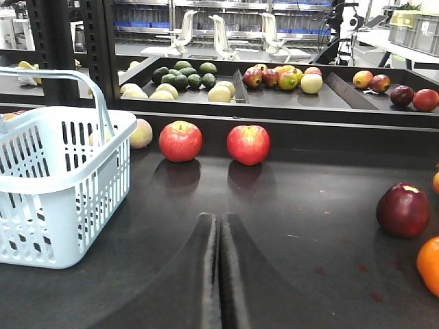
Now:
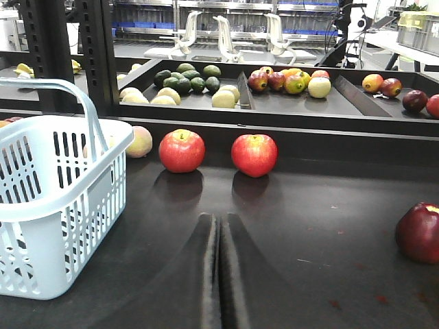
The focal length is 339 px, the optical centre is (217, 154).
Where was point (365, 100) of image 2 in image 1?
[355, 95]
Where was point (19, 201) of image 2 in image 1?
hidden
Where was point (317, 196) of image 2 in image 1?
[307, 181]
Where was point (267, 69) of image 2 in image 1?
[262, 66]
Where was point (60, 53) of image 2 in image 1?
[64, 50]
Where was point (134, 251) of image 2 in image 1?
[138, 229]
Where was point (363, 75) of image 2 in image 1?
[353, 71]
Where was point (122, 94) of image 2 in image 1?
[122, 89]
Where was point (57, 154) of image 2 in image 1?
[65, 142]
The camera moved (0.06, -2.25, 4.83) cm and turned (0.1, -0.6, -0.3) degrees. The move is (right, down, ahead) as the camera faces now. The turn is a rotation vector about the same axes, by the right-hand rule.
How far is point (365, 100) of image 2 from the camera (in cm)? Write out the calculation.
In image 1: (355, 95)
Lens distortion: small
With the camera's turn undone = (355, 95) rotated by (-0.1, 0.6, 0.3) degrees = (359, 96)
Disparity in x = 359 - 365 = -6 px, too small to triangulate
Estimated depth ≈ 116.6 cm
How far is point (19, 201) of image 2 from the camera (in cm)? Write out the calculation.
In image 1: hidden, so can't triangulate
Estimated depth ≈ 56.8 cm
